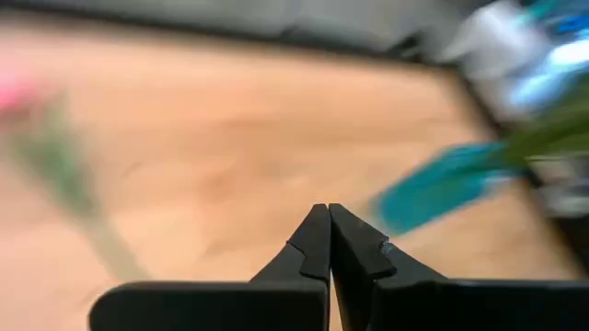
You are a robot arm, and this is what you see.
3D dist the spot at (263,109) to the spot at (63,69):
7.9 inches
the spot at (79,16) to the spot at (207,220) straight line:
9.8 inches
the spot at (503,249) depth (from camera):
16.5 inches
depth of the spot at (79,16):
11.8 inches
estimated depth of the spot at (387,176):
15.5 inches
